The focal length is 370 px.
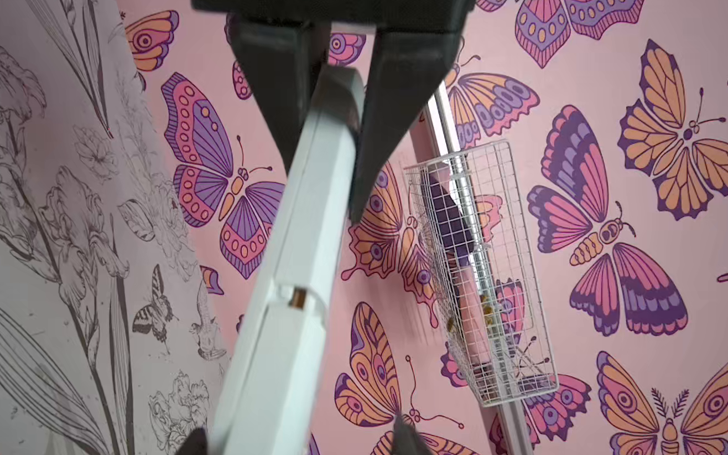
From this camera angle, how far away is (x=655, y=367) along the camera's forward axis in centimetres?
67.7

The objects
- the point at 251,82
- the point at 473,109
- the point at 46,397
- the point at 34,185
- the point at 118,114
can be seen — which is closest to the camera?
the point at 251,82

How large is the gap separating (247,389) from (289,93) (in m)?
0.08

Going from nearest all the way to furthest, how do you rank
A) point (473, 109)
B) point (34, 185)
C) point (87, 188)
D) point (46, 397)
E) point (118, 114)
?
point (46, 397) → point (34, 185) → point (87, 188) → point (118, 114) → point (473, 109)

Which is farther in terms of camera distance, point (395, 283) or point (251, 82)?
point (395, 283)

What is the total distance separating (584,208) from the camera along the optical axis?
639 mm

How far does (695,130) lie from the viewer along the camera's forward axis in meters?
0.65

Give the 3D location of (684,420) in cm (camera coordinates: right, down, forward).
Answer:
(50.1, 29.1, 69.2)

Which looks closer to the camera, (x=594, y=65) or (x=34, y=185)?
(x=34, y=185)

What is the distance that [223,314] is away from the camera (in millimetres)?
573

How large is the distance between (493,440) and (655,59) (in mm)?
598

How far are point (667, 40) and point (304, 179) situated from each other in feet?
2.39

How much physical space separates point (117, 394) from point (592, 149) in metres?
0.69

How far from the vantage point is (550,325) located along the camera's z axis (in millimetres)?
649

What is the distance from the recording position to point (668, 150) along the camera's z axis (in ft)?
2.12

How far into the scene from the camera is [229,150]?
551mm

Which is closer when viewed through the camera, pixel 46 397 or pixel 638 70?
pixel 46 397

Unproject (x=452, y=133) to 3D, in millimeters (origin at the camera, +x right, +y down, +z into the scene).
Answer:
(117, -123, 557)

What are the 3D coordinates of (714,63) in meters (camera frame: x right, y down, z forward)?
(0.494, -0.220, 0.641)

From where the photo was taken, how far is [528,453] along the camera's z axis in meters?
0.62

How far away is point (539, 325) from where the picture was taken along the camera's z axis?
25.23 inches

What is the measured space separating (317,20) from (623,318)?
2.375ft

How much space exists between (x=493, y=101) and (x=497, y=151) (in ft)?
0.23
